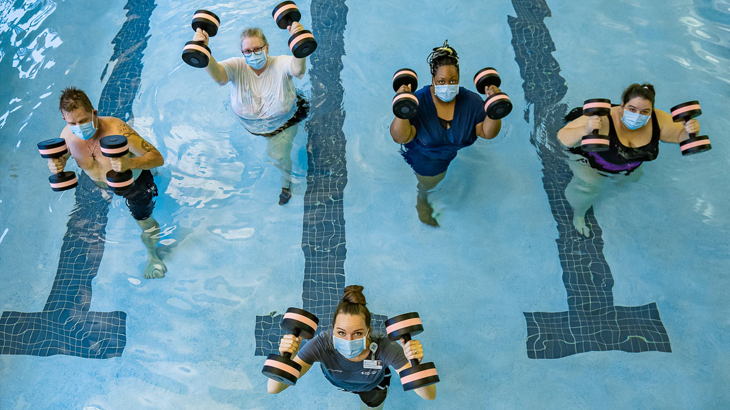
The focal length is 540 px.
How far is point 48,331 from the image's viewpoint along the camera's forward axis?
4.52 m

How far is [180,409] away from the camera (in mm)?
4105

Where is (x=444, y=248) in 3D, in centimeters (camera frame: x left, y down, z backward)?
(-73, 40, -489)

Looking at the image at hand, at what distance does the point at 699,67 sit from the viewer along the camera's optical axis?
6.15m

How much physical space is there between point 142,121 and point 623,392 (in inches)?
207

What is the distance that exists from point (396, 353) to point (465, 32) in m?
4.68

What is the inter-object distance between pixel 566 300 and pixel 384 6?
4288 millimetres

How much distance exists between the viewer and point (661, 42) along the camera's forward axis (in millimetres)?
6391

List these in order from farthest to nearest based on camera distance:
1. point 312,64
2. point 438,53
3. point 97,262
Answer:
1. point 312,64
2. point 97,262
3. point 438,53

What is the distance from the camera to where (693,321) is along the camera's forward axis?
14.6 feet

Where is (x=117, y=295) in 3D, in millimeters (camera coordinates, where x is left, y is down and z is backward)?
(2175, 795, -4699)

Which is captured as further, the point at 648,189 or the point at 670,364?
the point at 648,189

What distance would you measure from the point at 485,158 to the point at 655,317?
2.09 metres

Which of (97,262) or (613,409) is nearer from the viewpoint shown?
(613,409)

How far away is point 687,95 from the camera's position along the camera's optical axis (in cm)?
588

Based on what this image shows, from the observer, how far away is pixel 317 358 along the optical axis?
3137 millimetres

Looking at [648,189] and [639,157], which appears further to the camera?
[648,189]

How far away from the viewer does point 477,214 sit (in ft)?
16.7

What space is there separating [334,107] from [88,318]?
317 centimetres

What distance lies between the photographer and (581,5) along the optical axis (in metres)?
6.75

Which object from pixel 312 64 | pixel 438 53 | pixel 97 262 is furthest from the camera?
pixel 312 64

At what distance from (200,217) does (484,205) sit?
2731mm

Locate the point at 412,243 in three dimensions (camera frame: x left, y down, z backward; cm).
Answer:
(-43, 35, -492)
